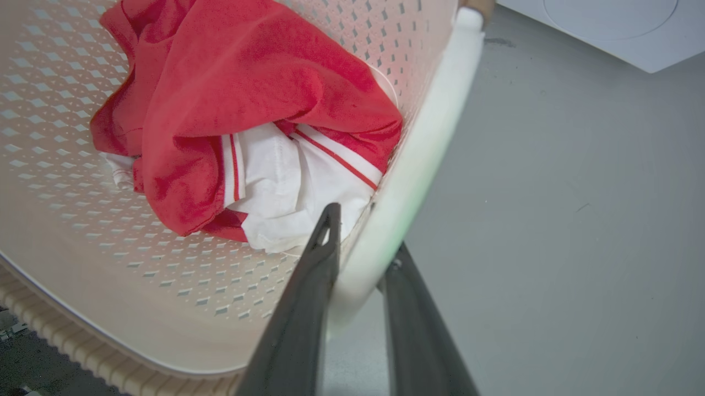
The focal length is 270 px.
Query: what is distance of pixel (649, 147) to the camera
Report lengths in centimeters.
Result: Depth: 37.9 centimeters.
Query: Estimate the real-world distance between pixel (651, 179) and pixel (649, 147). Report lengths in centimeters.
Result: The distance is about 4.8 centimeters.
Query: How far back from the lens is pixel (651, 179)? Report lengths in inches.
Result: 14.9 inches, roughly.
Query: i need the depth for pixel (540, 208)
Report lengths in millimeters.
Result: The camera is 384 millimeters from pixel (540, 208).
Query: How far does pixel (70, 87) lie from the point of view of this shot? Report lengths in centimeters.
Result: Close to 26.1 centimeters.
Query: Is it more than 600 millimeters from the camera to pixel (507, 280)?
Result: No.
